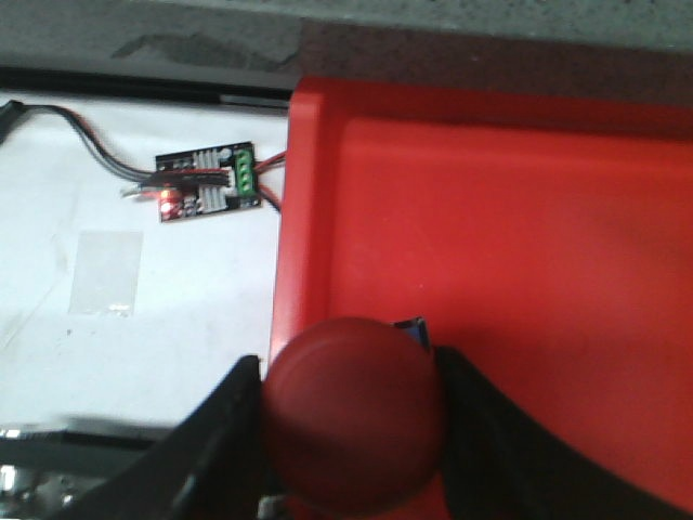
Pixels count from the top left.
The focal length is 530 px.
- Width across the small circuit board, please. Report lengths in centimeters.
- roughly 4.7 centimetres
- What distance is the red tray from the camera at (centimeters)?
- It's about 26.2 centimetres away.
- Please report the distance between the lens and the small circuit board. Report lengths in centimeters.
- Estimated at 26.0 centimetres.
